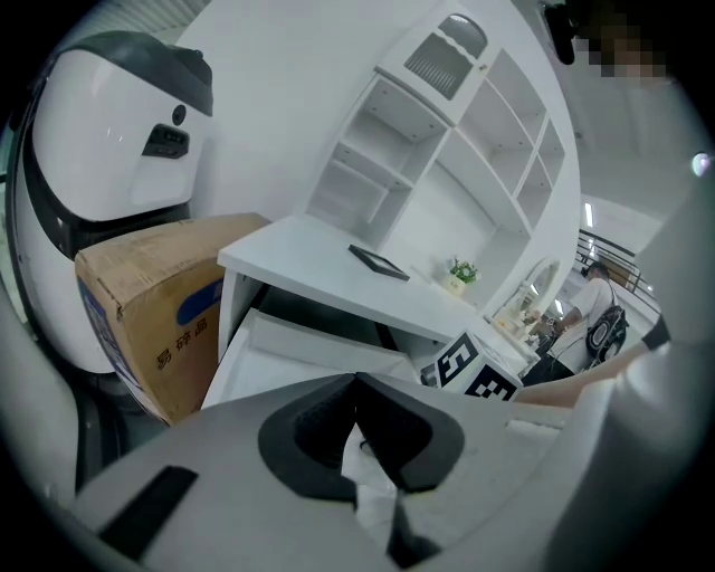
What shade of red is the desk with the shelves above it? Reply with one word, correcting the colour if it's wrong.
White
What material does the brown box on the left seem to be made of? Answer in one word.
Cardboard
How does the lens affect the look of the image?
The wide fisheye lens bends straight lines and leaves the corners dark.
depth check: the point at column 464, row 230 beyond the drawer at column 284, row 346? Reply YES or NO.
YES.
